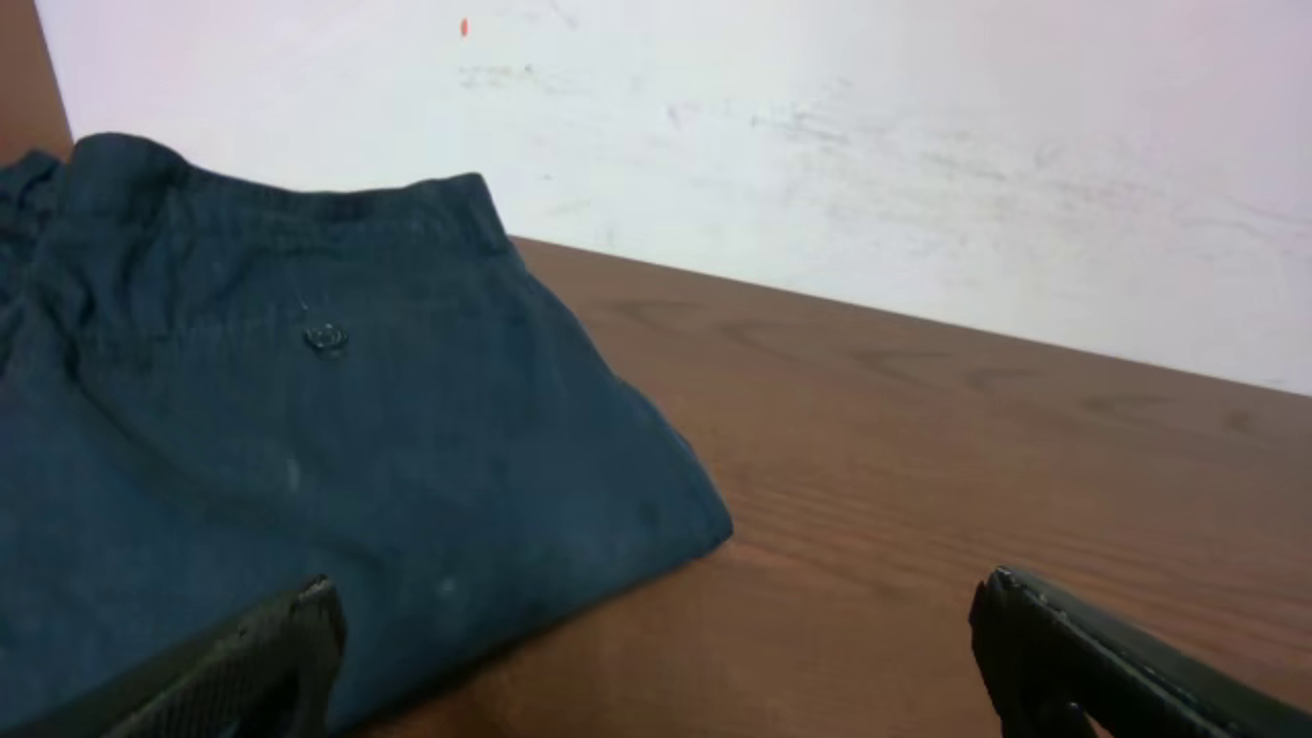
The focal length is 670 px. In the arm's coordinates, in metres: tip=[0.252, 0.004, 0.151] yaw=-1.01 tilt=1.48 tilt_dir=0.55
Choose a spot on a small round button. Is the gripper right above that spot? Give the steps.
Small round button: at (320, 335)
Where the gripper would land: below the image
Offset right in the image ≈ -0.124 m
Offset up in the image ≈ 0.170 m
Image right, in the arm's axes = (cos(yaw), sin(yaw)) = (cos(-1.01), sin(-1.01)) = (0.532, -0.847)
Image up, in the arm's axes = (-sin(yaw), cos(yaw)) = (0.847, 0.532)
Move = offset right × image right + offset up × image up = -0.124 × (0.532, -0.847) + 0.170 × (0.847, 0.532) = (0.078, 0.195) m
Goal = tip + move = (0.252, 0.004) + (0.078, 0.195) = (0.330, 0.199) m
Length of the move = √(0.078² + 0.195²) = 0.210 m
Lined up (within 0.02 m)? 0.210 ≥ 0.02, so no
